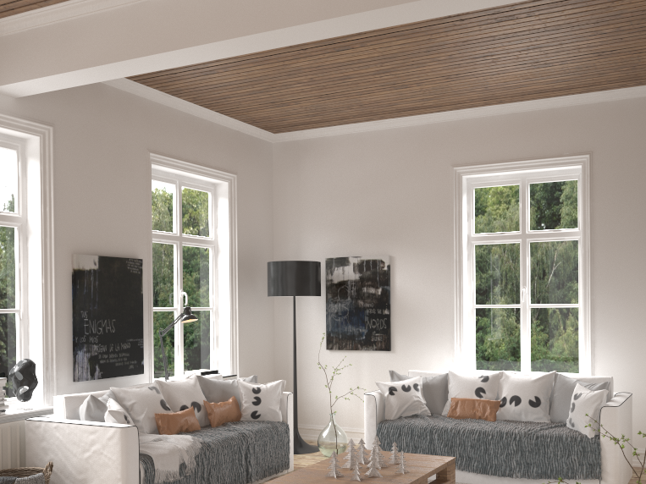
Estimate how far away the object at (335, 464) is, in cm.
456.5
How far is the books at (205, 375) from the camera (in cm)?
671.6
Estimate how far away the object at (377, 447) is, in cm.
502.3
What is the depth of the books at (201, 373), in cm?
670.7
